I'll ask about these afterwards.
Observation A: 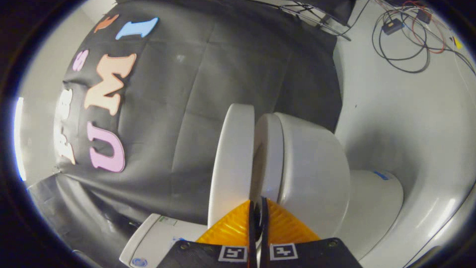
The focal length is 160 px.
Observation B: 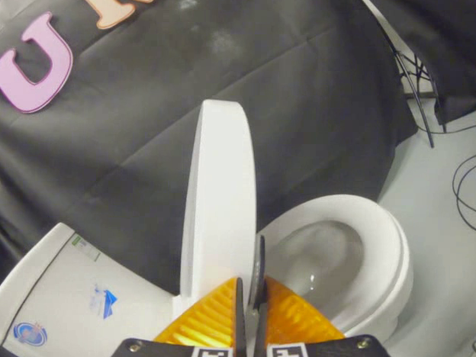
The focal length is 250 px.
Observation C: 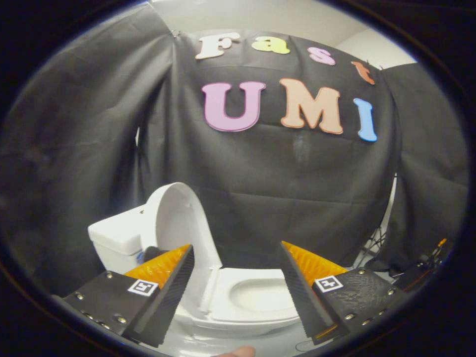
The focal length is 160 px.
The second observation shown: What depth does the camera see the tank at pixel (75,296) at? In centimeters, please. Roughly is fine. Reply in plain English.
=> Its depth is about 28 cm.
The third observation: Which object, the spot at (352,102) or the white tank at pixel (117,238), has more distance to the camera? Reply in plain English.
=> That's the spot at (352,102).
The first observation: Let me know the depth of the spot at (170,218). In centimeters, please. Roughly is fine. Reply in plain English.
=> It's 49 cm away.
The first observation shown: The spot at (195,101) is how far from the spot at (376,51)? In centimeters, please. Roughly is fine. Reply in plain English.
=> Roughly 84 cm in a straight line.
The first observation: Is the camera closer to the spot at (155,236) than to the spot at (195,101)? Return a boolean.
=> True
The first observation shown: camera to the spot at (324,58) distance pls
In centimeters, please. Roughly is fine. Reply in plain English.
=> It's 65 cm away.
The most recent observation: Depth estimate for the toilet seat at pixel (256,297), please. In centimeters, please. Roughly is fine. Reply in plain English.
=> The depth is 45 cm.
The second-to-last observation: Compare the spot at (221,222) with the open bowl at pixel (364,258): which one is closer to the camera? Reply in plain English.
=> The spot at (221,222), I think.
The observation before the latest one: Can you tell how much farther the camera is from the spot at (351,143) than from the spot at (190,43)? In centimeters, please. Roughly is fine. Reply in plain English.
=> My estimate is 15 cm.
